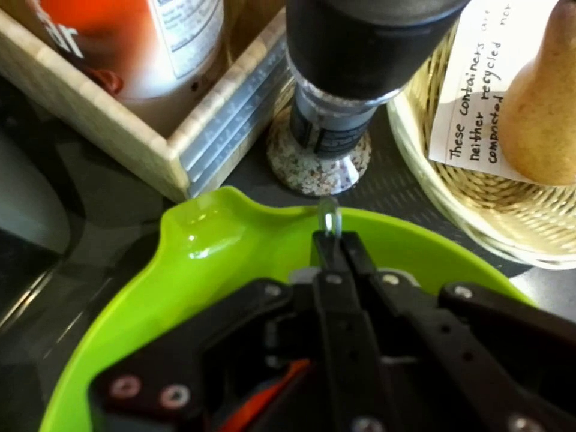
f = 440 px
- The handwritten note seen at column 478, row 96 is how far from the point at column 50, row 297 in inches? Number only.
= 10.9
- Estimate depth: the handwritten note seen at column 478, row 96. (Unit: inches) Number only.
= 10.9
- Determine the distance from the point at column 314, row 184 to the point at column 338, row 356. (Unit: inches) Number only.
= 6.6
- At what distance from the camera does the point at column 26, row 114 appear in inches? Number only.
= 10.5
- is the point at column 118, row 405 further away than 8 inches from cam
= No.
